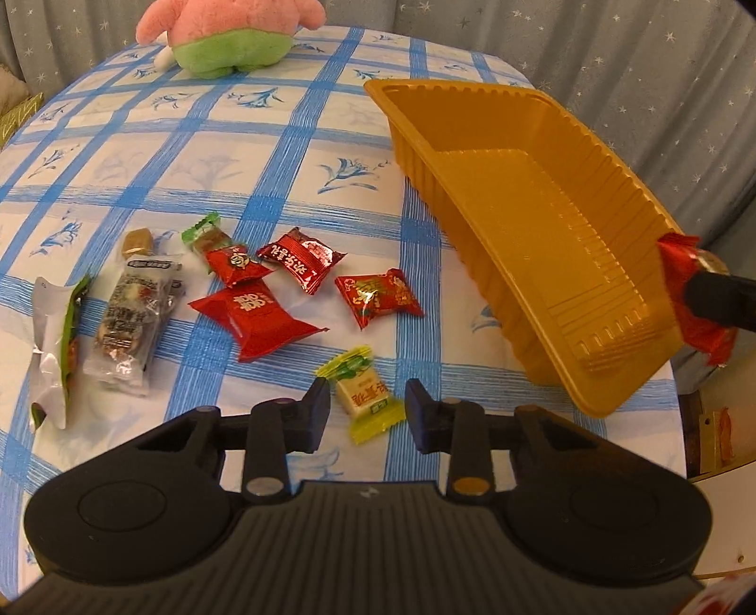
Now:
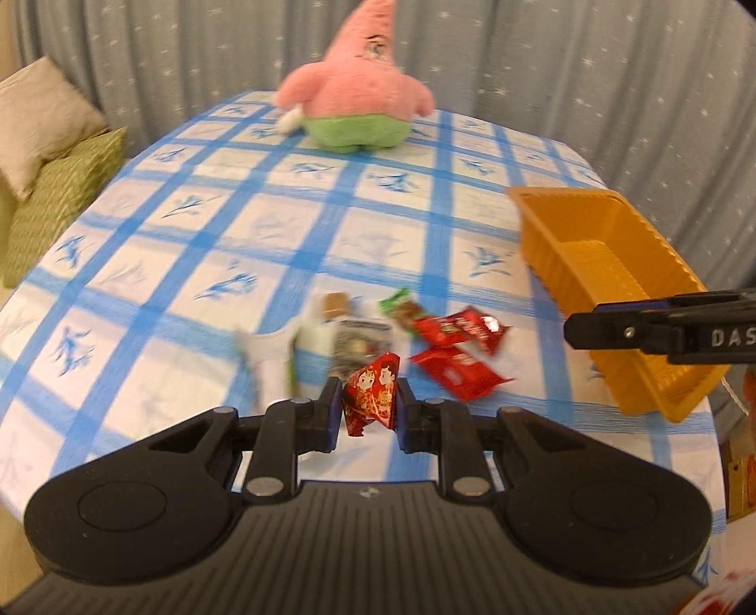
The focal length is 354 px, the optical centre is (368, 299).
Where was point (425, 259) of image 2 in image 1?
[263, 178]
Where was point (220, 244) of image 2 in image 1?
[63, 195]
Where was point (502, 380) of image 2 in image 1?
[312, 329]
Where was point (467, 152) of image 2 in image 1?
[365, 63]
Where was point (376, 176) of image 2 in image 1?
[238, 95]
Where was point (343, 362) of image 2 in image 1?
[112, 310]
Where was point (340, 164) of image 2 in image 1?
[205, 90]
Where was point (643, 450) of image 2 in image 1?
hidden
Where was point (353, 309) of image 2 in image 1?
[157, 247]
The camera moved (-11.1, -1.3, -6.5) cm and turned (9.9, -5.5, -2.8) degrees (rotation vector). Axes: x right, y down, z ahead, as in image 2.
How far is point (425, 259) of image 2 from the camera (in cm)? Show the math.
In image 1: (263, 178)
Lens distortion: too large to triangulate
Estimated depth ≈ 34.8 cm
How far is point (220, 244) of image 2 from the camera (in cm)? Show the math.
In image 1: (63, 195)
Lens distortion: too large to triangulate
Estimated depth ≈ 33.7 cm
